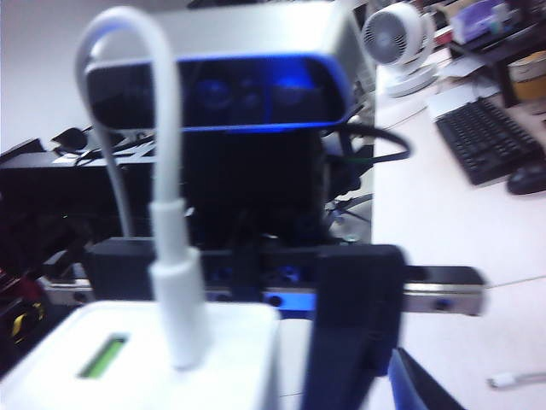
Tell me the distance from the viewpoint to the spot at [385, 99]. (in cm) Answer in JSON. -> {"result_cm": 157.2}
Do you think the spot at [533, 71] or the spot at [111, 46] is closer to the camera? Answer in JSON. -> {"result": "spot at [111, 46]"}
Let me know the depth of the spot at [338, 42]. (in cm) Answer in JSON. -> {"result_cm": 10.1}
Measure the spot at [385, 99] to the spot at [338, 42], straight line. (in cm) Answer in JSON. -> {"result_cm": 157.6}
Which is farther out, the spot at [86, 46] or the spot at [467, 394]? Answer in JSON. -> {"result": "spot at [467, 394]"}
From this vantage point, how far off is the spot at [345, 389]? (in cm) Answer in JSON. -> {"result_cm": 11.0}
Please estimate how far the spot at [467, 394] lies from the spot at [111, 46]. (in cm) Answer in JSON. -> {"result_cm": 49.4}
